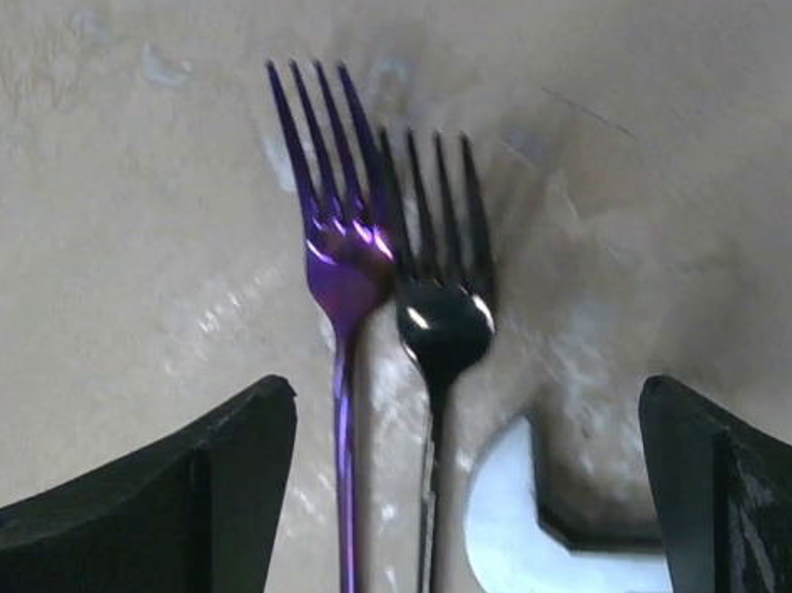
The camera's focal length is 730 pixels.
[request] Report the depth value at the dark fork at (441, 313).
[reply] approx. 6.5 inches
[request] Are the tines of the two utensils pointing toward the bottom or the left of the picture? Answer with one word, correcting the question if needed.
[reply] Top
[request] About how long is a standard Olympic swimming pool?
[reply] A standard Olympic swimming pool is 50 meters long.
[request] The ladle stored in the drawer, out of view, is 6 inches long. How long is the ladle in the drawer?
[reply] The ladle in the drawer is 6 inches long.
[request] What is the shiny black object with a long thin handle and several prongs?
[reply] A black fork
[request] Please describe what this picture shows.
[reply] Two metal forks, one purple and one black, lie side by side on a beige, shiny surface near a pale curved object, with dark gripper fingers at the lower edges.
